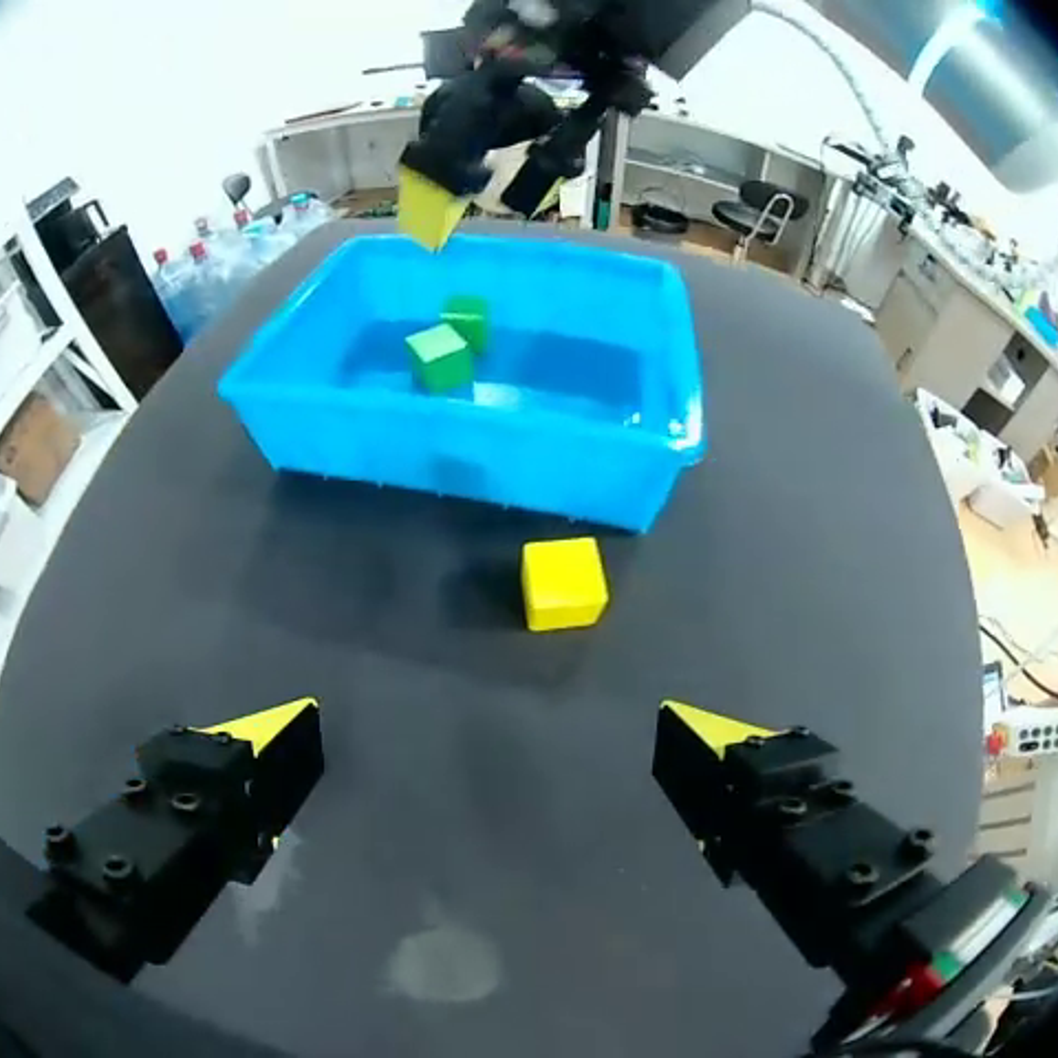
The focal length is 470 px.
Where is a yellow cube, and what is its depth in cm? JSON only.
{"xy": [565, 583], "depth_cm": 18.6}
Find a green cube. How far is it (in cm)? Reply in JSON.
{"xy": [444, 362], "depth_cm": 26.1}
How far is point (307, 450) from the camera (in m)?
0.231
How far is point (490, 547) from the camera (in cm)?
23.1
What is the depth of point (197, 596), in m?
0.220
